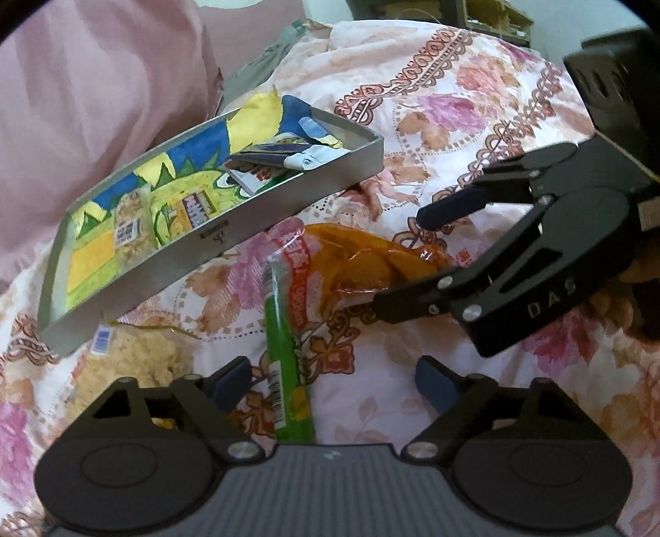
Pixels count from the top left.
From the camera, how far is the green stick snack at pixel x=288, y=371?
Answer: 0.150 m
Is the metal tray at pixel x=231, y=244 further away from the camera than the spot at x=526, y=86?
Answer: nope
Which one is less deep in the scene, the spot at x=264, y=82 or the spot at x=295, y=389?
Answer: the spot at x=295, y=389
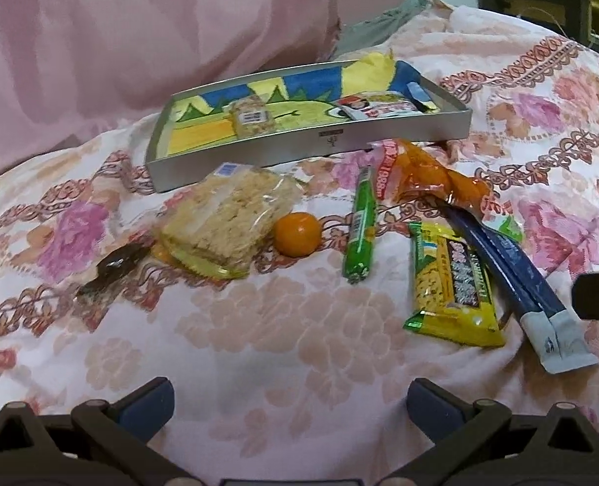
From the camera, how far is the spot at x=190, y=440?
Answer: 0.144 m
Is the spot at x=60, y=355 further away from the camera than the spot at x=44, y=184?
Answer: nope
Which one is less deep in the scene, the spot at x=107, y=169 or the spot at x=112, y=82?
Answer: the spot at x=107, y=169
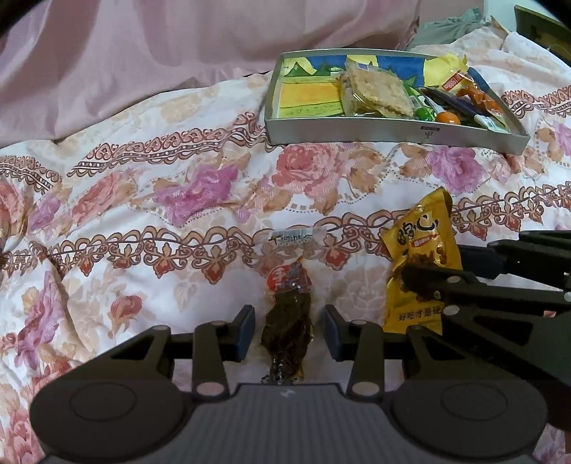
From the camera, how far is the metal tray at pixel x=393, y=130?
Answer: 0.256 m
Is the spot at x=70, y=311 further away from the camera than the yellow snack packet at pixel x=419, y=246?
Answer: yep
Which one is less deep in the scene, the red label at pixel x=288, y=286 or the spot at x=108, y=94?
Answer: the red label at pixel x=288, y=286
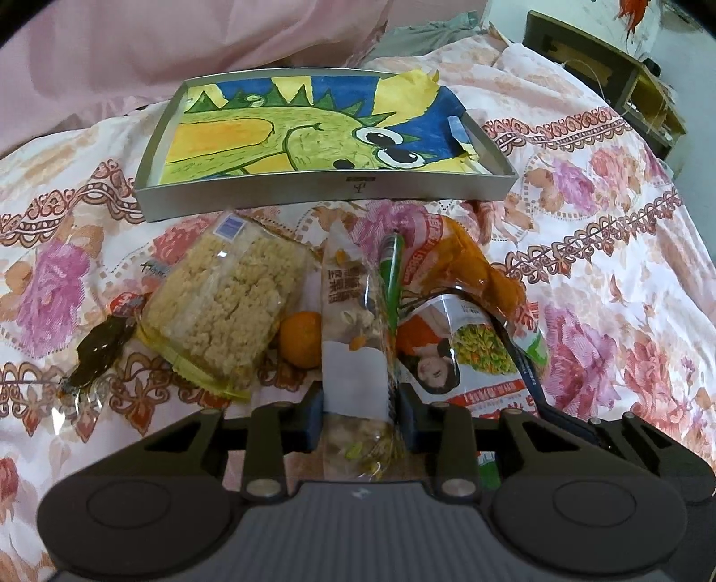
From the camera, how far is the grey tray at pixel x=322, y=190?
Answer: 0.255 m
Is the orange pouch at pixel x=465, y=273 further away from the camera than the rice-crisp pack at pixel x=223, y=305?
Answer: yep
Which one is less deep in the scene, the spot at x=410, y=113 or the dark wrapped sweet at pixel x=101, y=349?
Answer: the dark wrapped sweet at pixel x=101, y=349
